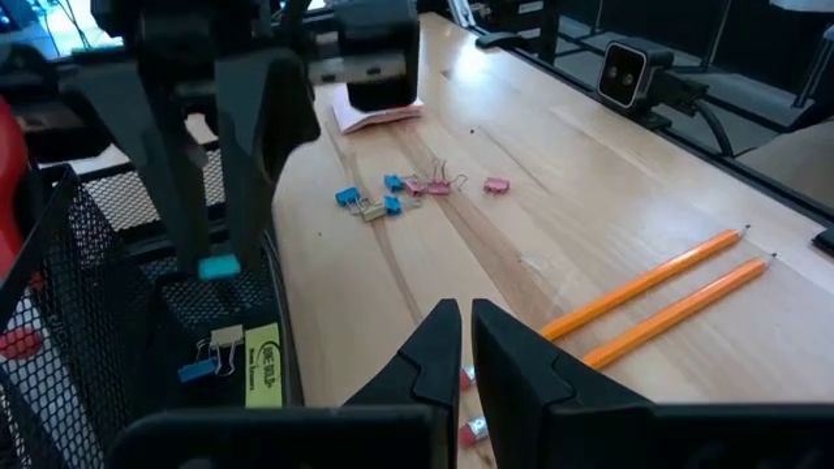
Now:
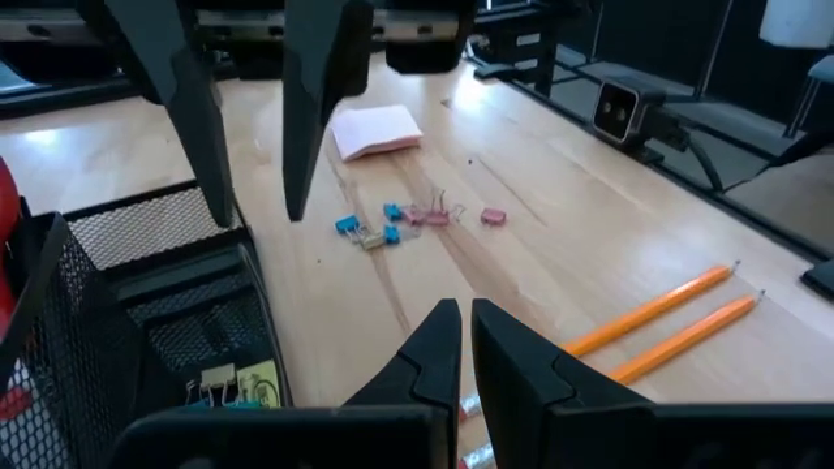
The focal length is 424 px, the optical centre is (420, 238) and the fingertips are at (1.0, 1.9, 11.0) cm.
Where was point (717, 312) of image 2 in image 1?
[726, 276]
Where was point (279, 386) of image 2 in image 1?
[283, 349]
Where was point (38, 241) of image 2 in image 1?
[46, 193]
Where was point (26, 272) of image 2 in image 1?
[34, 220]
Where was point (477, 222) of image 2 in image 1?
[480, 191]
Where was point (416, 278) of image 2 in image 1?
[418, 247]
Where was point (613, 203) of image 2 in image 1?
[619, 170]
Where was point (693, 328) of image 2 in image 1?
[702, 293]
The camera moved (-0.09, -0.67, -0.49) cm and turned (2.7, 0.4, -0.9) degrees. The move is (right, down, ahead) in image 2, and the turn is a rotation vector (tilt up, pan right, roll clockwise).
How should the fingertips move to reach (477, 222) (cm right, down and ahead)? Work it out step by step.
In image 1: (480, 191)
Lens distortion: small
Without the rotation = (480, 191) rotated by (-2.7, -0.4, 0.9) degrees = (477, 212)
Shift in y = 212 - 222 = -10 px
Pixels from centre = 212 - 238 = -26 px
Depth = (focal length * move down - pixels from centre * move ahead) / shift = (424 * (-0.67) - (-26) * (-0.49)) / (-10) = (-284.08 - 12.74) / (-10) = -296.82 / (-10) = 29.7 cm
Right of the camera = (x - centre x) * depth / focal length = (477 - 420) * 29.7 / 424 = 4.0 cm
Down from the camera = (y - centre y) * depth / focal length = (222 - 238) * 29.7 / 424 = -1.1 cm
Offset = (right, down, depth) - fingertips = (4.0, -1.1, 29.7) - (1.0, 1.9, 11.0) = (3.0, -3.0, 18.7) cm
Would closing now pinch that exact spot? no
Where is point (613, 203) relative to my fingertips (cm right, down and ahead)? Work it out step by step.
In image 1: (619, 170)
Lens distortion: small
Without the rotation = (619, 170) rotated by (-2.7, -0.4, 0.9) degrees = (615, 194)
Shift in y = 194 - 203 = -9 px, too small to triangulate
Depth by eye: about 30.3 cm
Right of the camera = (x - centre x) * depth / focal length = (613 - 420) * 30.3 / 424 = 13.8 cm
Down from the camera = (y - centre y) * depth / focal length = (203 - 238) * 30.3 / 424 = -2.5 cm
Offset = (right, down, depth) - fingertips = (13.8, -2.5, 30.3) - (1.0, 1.9, 11.0) = (12.8, -4.4, 19.3) cm
Would closing now pinch that exact spot? no
